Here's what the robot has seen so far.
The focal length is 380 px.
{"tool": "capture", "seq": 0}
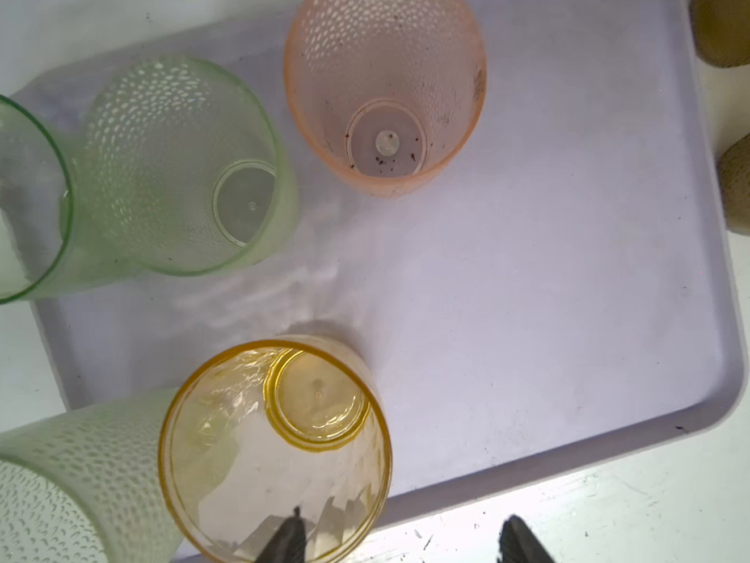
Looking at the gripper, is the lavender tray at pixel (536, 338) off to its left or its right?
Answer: Should be right.
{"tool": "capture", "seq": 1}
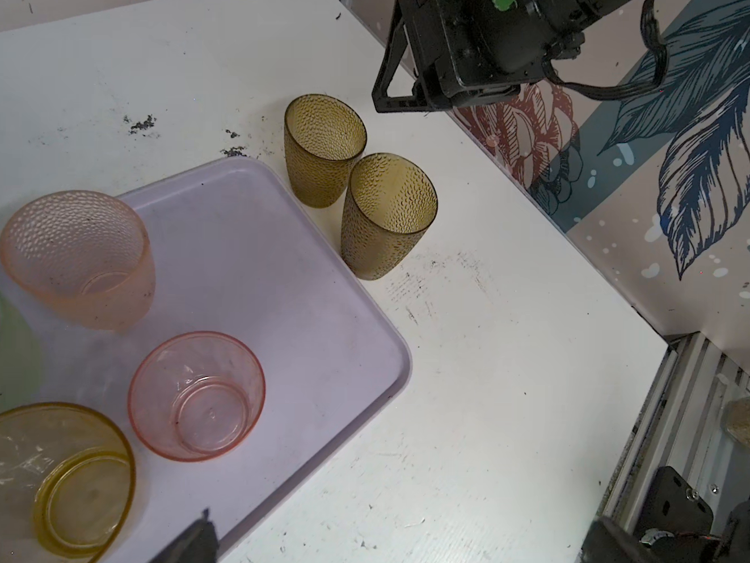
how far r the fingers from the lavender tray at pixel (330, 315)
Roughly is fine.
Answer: The gap is 28 cm.
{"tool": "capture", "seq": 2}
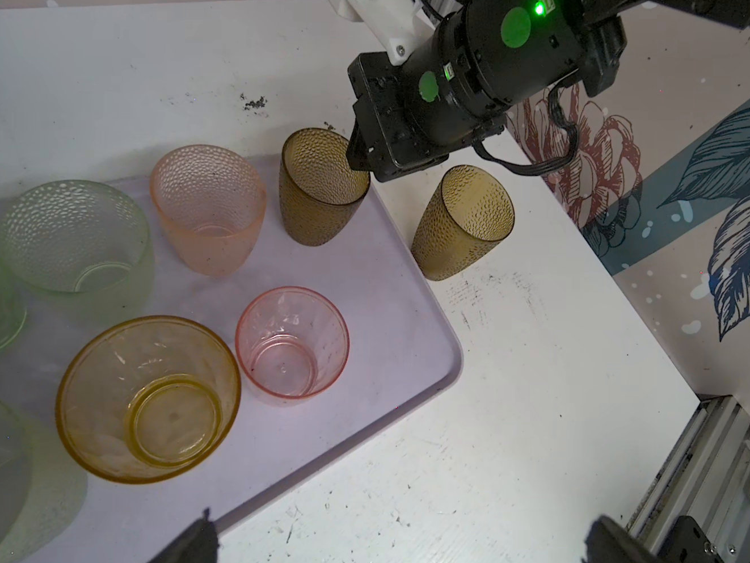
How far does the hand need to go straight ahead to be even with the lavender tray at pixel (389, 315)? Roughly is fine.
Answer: About 28 cm along the axis.
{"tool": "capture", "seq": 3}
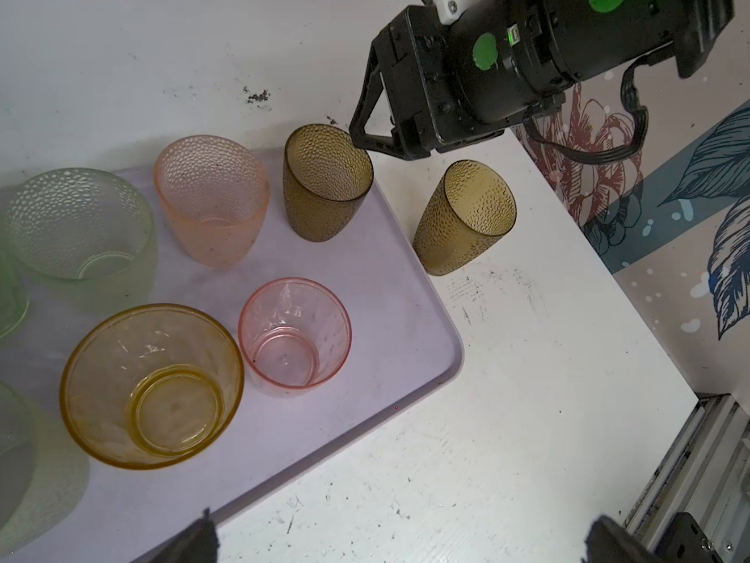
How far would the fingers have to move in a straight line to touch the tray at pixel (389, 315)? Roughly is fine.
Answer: 29 cm, roughly.
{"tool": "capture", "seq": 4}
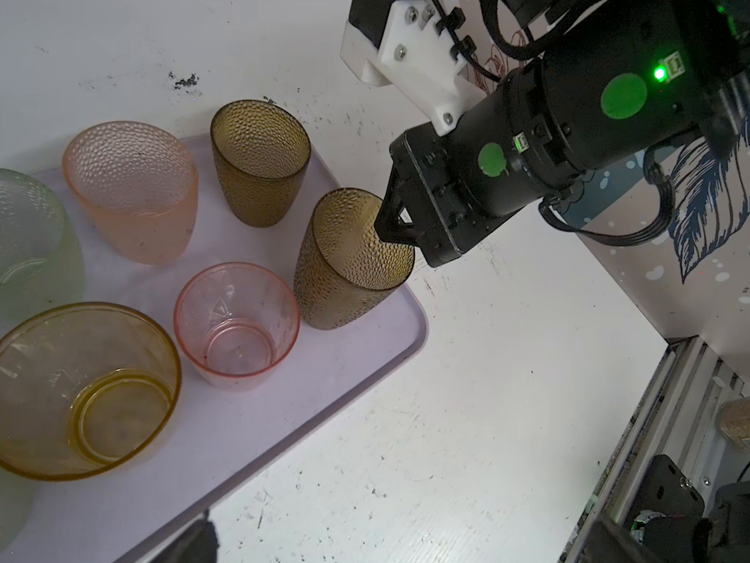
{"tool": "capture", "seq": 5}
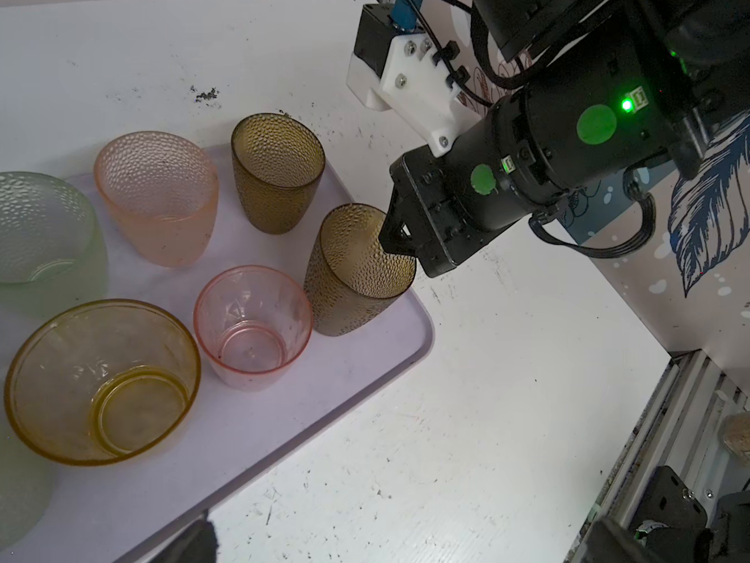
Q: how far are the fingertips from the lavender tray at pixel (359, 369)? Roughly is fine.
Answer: Something like 26 cm.
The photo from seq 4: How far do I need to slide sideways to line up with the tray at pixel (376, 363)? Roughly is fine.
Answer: About 2 cm left.
